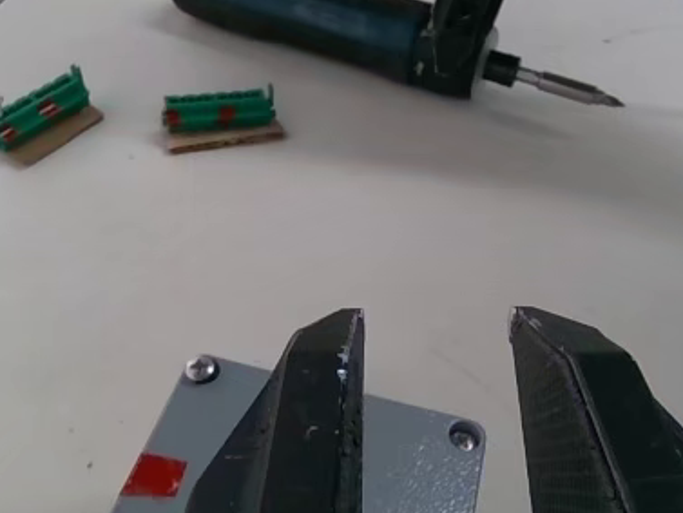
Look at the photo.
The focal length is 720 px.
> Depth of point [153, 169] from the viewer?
30.6 cm
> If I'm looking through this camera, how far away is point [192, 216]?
28.6 cm
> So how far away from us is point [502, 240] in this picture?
28.2 cm
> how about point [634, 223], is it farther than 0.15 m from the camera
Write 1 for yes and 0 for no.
1
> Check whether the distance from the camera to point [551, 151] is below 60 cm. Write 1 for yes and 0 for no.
1
